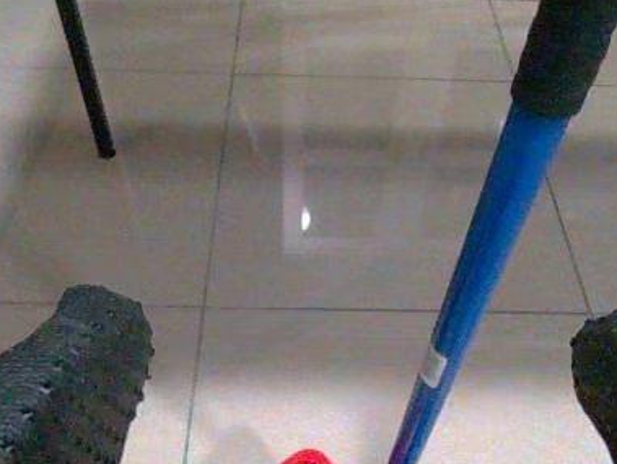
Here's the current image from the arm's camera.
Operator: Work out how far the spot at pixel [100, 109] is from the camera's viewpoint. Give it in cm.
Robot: Depth: 104.4cm.
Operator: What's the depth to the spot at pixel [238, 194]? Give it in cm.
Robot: Close to 105.3cm.
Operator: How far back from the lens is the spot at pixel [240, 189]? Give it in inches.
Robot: That's 41.7in.
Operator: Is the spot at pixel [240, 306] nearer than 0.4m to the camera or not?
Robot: no
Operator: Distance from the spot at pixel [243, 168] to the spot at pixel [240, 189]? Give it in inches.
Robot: About 1.8in, straight-line.
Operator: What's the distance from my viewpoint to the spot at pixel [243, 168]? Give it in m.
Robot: It's 1.087m away.
